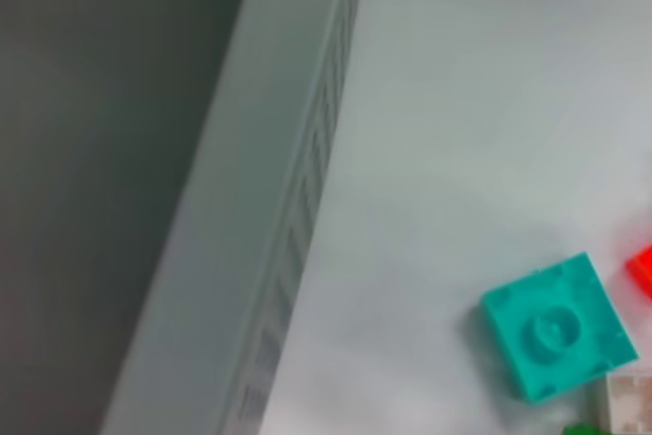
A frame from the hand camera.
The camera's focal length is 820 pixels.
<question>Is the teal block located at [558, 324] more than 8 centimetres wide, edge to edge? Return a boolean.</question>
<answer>false</answer>
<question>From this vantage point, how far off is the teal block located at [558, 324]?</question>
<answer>about 22.0 centimetres</answer>
